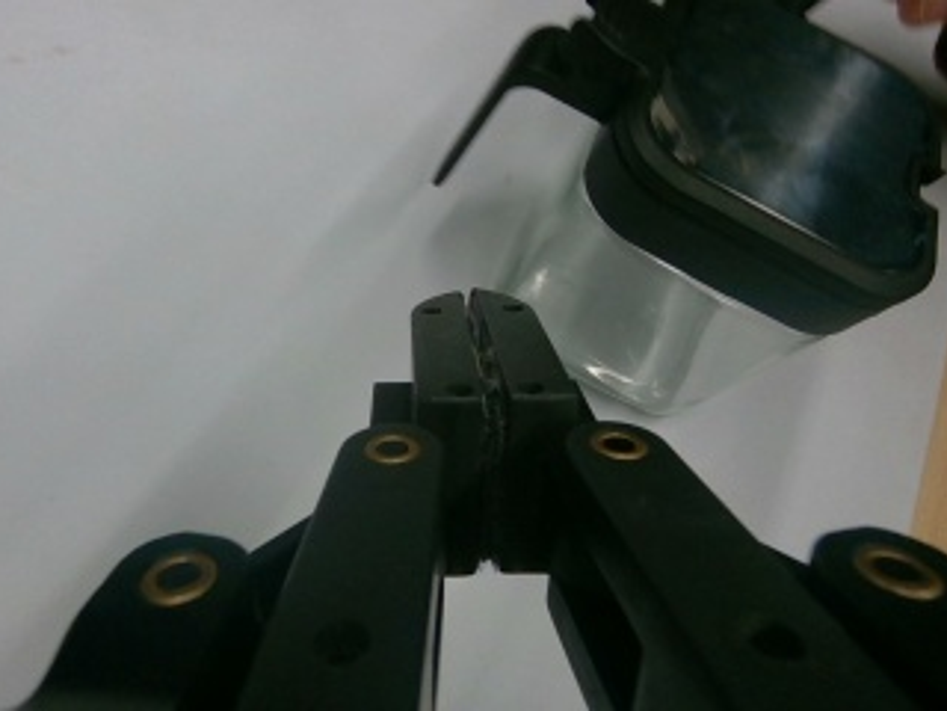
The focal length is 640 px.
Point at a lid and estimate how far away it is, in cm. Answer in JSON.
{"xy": [762, 164], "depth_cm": 13.8}
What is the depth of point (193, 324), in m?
0.18
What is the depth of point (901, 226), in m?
0.14
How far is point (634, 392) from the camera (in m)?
0.20
